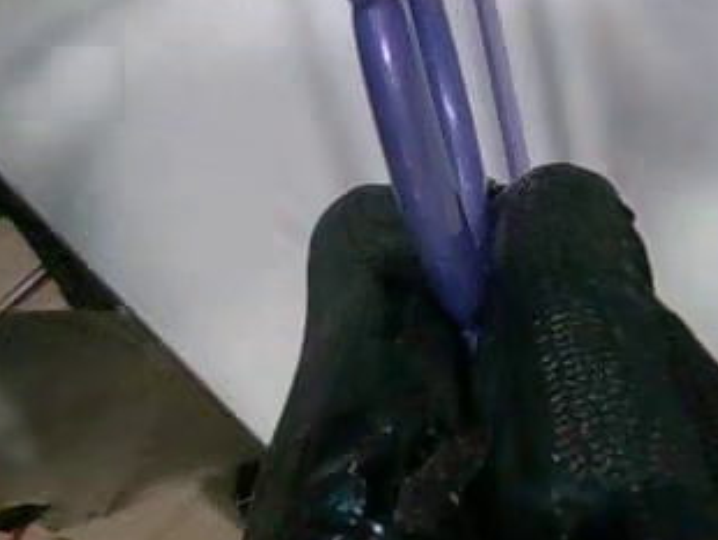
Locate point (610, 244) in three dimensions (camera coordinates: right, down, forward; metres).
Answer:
(0.020, -0.002, 0.072)

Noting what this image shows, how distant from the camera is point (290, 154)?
244mm

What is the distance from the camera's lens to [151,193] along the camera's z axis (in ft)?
0.81

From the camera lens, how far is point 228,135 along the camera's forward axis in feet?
0.82

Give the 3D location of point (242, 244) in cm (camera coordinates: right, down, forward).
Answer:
(-2.9, -0.7, 23.5)

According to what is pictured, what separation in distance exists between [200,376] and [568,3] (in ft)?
0.45

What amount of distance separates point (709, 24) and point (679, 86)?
0.075ft

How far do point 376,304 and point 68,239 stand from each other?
19.0 cm

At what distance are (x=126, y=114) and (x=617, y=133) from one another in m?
0.13

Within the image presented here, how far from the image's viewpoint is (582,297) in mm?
67

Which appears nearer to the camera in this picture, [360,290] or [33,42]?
[360,290]

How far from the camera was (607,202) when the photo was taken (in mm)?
79

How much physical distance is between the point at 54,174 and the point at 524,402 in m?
0.22

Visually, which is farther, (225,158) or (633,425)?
(225,158)

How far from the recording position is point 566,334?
65 millimetres

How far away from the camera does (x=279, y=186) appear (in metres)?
0.24

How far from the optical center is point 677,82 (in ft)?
0.76

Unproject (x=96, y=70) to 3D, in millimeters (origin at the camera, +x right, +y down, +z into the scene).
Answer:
(-76, -58, 272)

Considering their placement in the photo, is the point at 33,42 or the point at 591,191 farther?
the point at 33,42

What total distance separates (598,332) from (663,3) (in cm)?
20.5

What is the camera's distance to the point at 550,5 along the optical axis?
250 mm
